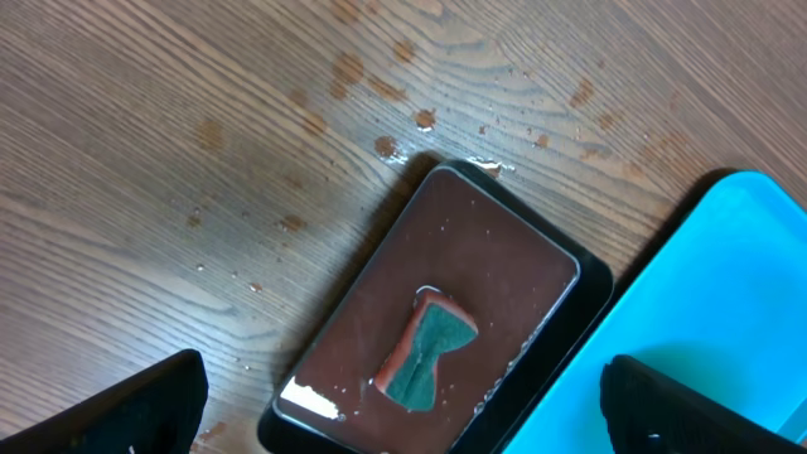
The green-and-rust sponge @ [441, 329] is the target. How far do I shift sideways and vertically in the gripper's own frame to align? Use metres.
0.030 right / 0.147 down
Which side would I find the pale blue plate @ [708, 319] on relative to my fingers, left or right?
right
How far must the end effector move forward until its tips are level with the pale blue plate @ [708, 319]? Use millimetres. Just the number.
253
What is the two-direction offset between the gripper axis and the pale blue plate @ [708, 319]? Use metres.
0.302 right / 0.188 down
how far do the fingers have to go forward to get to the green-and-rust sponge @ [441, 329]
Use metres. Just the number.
0.190
